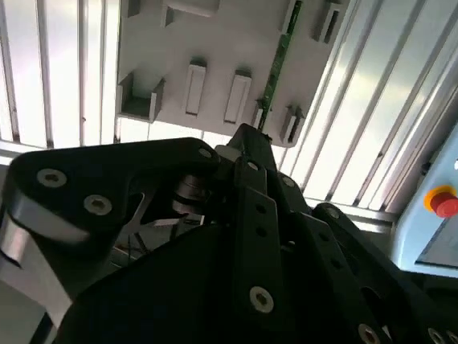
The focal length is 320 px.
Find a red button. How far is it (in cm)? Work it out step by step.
Location: (445, 204)
Edge pixels: (446, 192), (446, 217)
Size in the image = 217 − 192 = 25 px
True size ≈ 2.9 cm
Depth = focal length × true size / size in the image = 320 × 2.9 / 25 = 37.1 cm
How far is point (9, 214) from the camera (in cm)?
7.1
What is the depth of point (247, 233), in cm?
8.1
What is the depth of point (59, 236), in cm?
6.9
